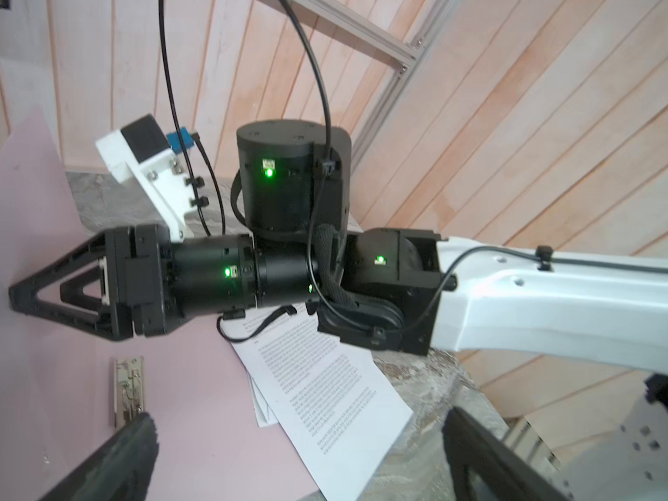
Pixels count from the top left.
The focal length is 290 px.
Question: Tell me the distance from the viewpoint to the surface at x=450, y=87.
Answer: 74.3 centimetres

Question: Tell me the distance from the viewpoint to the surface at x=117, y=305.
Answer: 16.2 centimetres

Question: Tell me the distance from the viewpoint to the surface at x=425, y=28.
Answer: 74.0 centimetres

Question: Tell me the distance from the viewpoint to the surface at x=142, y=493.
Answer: 7.7 centimetres

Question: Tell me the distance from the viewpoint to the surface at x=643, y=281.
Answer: 18.8 centimetres

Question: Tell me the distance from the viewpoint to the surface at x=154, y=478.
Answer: 28.3 centimetres

